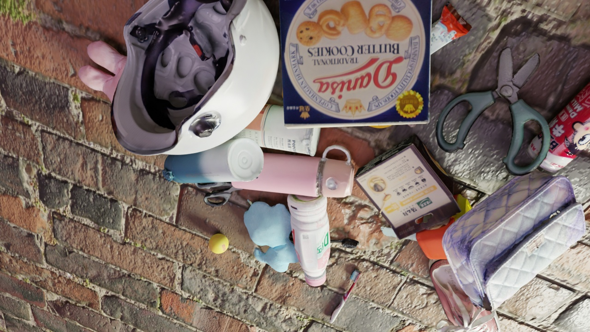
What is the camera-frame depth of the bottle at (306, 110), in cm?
59.2
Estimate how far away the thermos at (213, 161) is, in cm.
68.1
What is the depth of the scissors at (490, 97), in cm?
57.1
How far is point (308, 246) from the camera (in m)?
0.726
